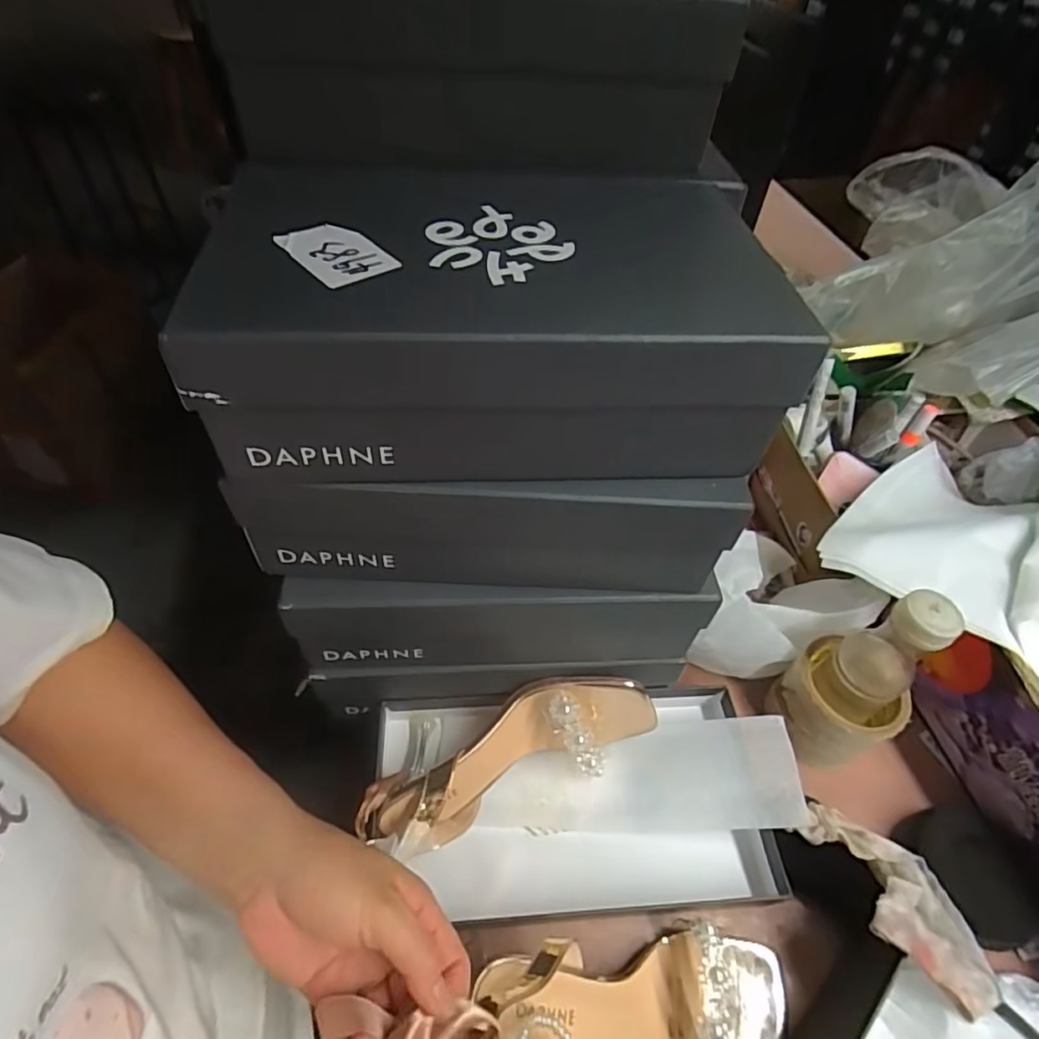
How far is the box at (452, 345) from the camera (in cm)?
36.2
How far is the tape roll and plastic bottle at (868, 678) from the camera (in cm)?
46.9
